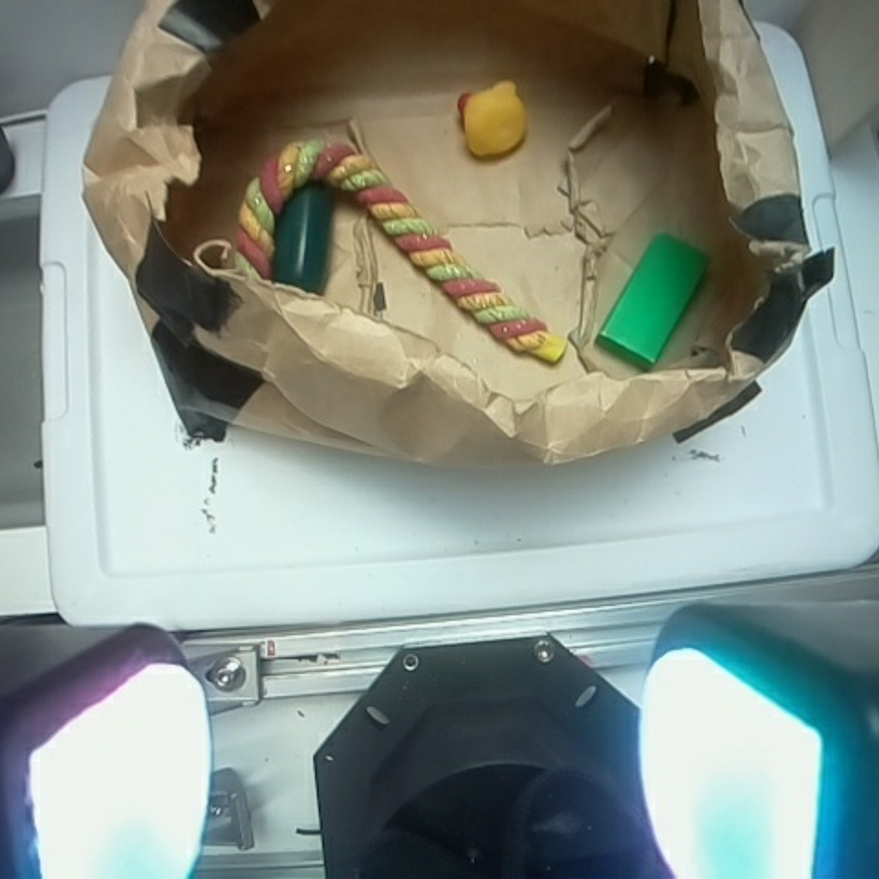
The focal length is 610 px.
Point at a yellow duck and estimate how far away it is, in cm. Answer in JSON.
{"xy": [493, 118], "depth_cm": 28.3}
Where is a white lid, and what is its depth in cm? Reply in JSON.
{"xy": [453, 520], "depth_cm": 29.0}
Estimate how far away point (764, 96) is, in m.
0.19
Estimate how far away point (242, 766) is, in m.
0.28
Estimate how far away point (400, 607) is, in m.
0.29
